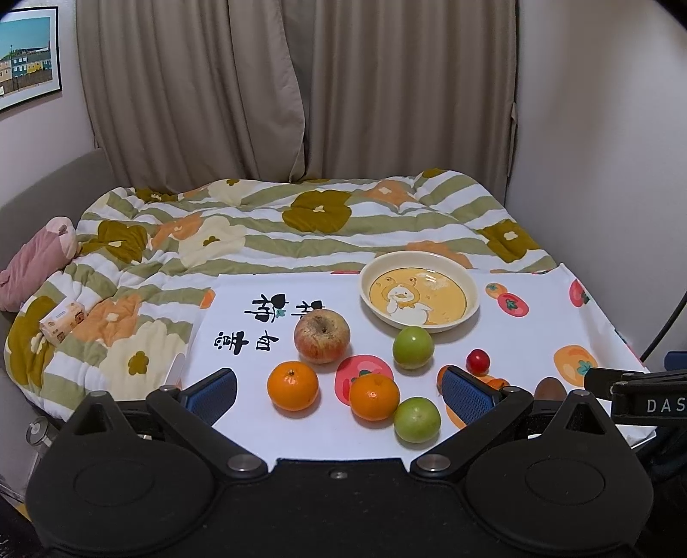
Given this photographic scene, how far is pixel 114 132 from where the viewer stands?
3.973 feet

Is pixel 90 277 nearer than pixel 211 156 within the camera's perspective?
Yes

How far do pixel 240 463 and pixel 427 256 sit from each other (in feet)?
1.80

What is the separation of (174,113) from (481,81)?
4.813ft

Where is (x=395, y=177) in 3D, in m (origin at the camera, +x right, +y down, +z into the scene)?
(0.262, -0.557, 1.393)

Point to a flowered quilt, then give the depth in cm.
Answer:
(258, 228), 107.8 cm

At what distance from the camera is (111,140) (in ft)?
4.03

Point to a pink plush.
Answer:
(39, 258)

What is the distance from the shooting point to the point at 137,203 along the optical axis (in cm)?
121.2

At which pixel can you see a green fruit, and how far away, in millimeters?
(417,420), 309 millimeters

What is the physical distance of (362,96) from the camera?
122.4cm

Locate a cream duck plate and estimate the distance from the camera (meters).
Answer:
(369, 271), 0.540 meters

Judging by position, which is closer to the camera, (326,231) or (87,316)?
(87,316)

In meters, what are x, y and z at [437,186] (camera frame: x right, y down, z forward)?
(0.413, -0.464, 1.234)

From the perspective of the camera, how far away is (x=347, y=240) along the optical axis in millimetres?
1024

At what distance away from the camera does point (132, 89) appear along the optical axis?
1082 mm

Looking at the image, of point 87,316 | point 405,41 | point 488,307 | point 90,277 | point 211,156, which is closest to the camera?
point 488,307

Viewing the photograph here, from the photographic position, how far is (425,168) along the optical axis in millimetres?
1453

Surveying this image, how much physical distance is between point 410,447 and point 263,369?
0.22 m

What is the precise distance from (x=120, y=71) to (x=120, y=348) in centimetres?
139.8

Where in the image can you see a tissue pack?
[62, 321]

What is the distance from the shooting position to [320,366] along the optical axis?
421mm
